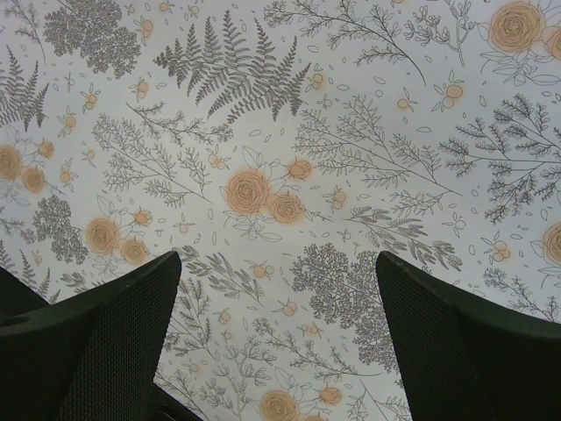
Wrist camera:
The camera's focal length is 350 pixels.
### From this vantage point, how far off is the spot at x=444, y=336, in cm? Digits only.
9

### Where along the depth axis is the spot at x=95, y=373, counting from the camera, in cm? Digits only.
8

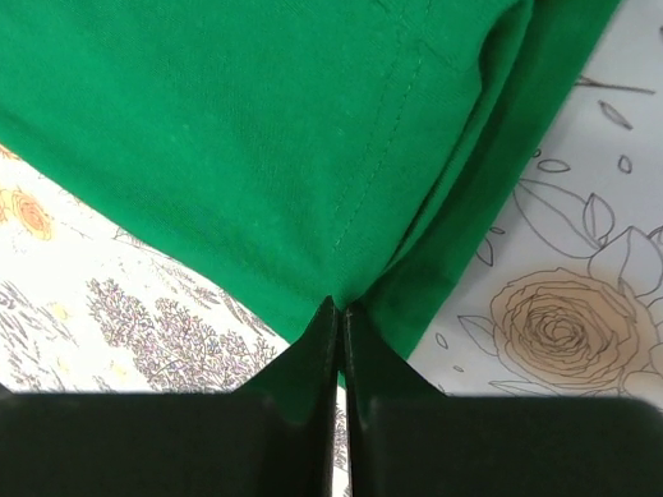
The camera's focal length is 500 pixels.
### From this vantage point, how far off is the spot at x=436, y=201, in cm? Digits only.
12

### Where along the depth axis is the spot at x=236, y=316, counting from the camera, in cm? Digits only.
20

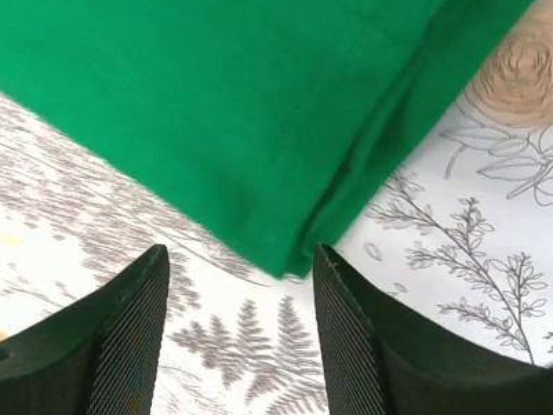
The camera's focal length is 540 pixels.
### From this vantage point, how far off is the spot at x=135, y=51, in cm? Digits only.
18

### Where along the depth axis is the spot at x=97, y=404, counting from the camera, in cm? Digits only.
8

